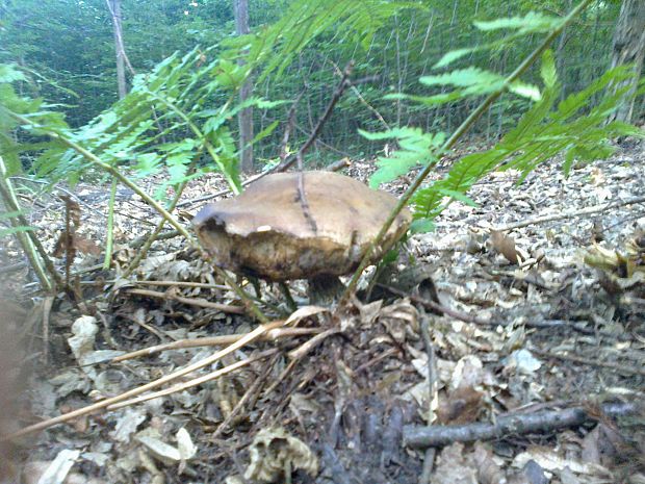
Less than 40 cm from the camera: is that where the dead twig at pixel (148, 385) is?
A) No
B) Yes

B

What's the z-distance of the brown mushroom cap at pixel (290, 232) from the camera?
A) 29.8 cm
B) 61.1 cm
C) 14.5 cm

A

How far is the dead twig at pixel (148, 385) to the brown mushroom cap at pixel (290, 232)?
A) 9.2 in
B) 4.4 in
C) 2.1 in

B

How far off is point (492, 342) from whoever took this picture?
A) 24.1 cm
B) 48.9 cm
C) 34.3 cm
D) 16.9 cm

C

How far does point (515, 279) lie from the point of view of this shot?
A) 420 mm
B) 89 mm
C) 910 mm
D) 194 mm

A

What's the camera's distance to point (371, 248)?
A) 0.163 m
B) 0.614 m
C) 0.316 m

C

